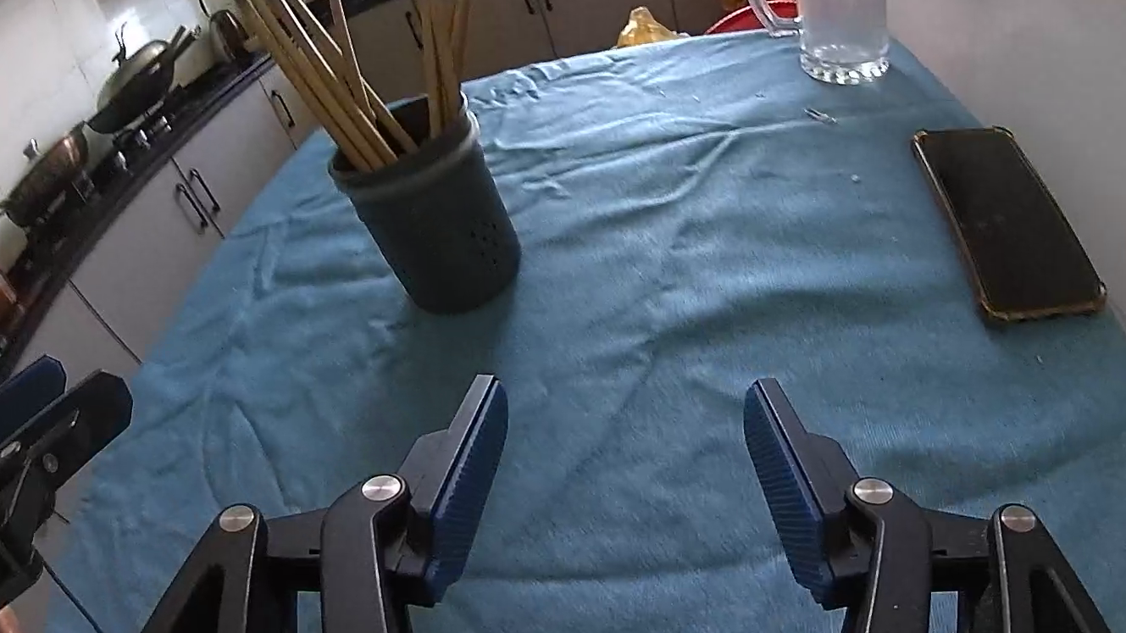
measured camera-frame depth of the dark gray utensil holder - 24.4 centimeters
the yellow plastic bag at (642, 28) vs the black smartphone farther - the yellow plastic bag
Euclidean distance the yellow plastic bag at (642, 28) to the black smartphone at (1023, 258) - 71.3 centimeters
